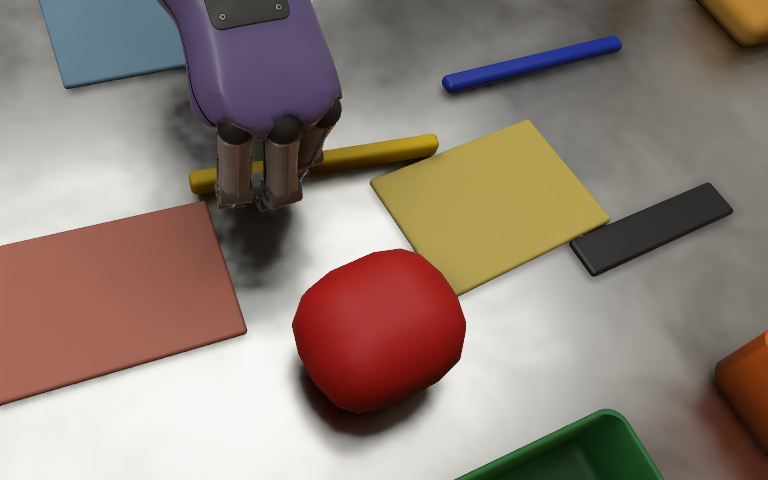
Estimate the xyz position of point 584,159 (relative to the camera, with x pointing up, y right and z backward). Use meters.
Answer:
(0.053, 0.131, -0.449)

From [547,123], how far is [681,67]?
0.134 meters

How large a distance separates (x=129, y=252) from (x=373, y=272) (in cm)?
13.5

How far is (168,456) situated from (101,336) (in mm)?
67

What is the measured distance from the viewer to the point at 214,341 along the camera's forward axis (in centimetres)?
34.1

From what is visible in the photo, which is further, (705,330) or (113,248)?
(705,330)

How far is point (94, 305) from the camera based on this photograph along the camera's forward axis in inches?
13.36

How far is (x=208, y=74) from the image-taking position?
0.930 feet

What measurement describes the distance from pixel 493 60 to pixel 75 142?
0.914 feet

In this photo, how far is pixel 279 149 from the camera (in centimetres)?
30.5

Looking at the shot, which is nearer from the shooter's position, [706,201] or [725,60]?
[706,201]

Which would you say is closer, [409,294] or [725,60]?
[409,294]

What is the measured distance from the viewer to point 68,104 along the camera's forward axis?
405 millimetres

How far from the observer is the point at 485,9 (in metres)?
0.511

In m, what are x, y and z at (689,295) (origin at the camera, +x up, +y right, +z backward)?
(-0.033, 0.181, -0.406)

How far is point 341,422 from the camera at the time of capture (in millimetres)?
333

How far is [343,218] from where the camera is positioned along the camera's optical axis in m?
0.394

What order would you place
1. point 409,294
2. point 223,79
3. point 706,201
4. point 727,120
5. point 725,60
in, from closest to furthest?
point 223,79 < point 409,294 < point 706,201 < point 727,120 < point 725,60

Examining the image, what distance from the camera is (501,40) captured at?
1.627ft

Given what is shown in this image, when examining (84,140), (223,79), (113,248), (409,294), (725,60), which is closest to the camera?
(223,79)

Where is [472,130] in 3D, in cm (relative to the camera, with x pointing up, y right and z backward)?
(7.1, 5.7, -44.6)

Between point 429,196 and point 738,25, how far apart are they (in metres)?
0.301
